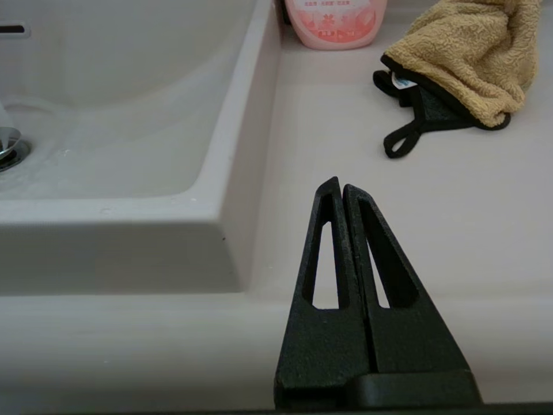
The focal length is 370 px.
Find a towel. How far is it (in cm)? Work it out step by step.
Position in the image: (466, 53)
Edges: (385, 64), (537, 64)
Span in the image = 537 - 385 = 152 px
True span ≈ 12.2 cm
Distance = focal length · true span / span in the image = 370 · 12.2 / 152 = 29.7 cm
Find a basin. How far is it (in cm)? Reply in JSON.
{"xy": [133, 79], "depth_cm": 40.3}
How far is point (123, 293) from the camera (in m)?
0.203
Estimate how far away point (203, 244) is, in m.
0.182
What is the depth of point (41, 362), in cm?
18.0
